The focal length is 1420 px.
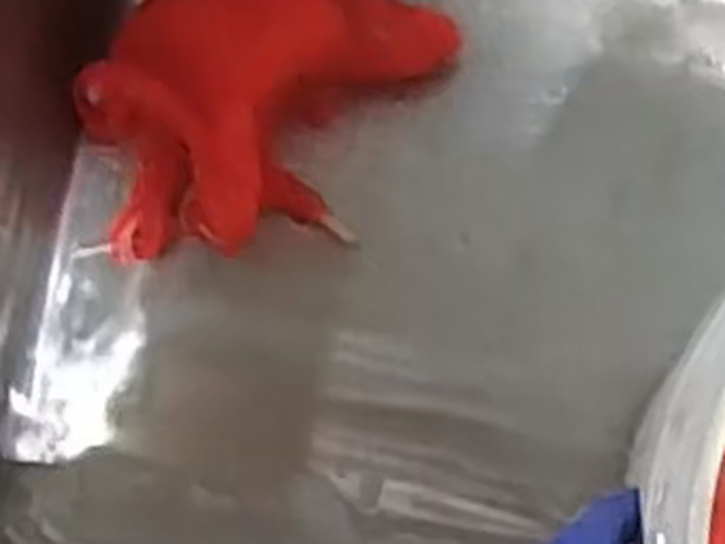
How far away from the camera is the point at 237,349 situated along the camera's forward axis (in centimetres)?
76.9

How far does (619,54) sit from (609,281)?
122 millimetres

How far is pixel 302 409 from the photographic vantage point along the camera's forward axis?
76.7 cm

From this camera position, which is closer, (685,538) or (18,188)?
(685,538)

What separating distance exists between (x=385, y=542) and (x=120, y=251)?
209 millimetres

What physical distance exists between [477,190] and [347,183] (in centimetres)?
6.9

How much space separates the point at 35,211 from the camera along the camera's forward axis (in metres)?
0.761

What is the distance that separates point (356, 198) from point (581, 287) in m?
0.130

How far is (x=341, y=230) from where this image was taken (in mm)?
758

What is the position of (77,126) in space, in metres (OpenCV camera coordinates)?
(-0.148, -0.075, 0.759)

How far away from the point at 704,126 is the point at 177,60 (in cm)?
28.3

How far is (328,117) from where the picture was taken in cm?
76.5

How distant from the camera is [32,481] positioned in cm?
75.9

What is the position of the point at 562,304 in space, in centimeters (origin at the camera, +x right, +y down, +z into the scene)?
(10.8, 1.8, 75.9)

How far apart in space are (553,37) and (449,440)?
0.222 m

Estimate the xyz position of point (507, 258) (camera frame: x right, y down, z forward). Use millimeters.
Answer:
(77, -7, 754)

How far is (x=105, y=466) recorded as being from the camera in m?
0.766

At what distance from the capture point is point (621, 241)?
0.766 meters

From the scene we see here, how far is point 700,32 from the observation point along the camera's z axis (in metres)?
0.771

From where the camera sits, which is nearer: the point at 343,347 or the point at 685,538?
the point at 685,538
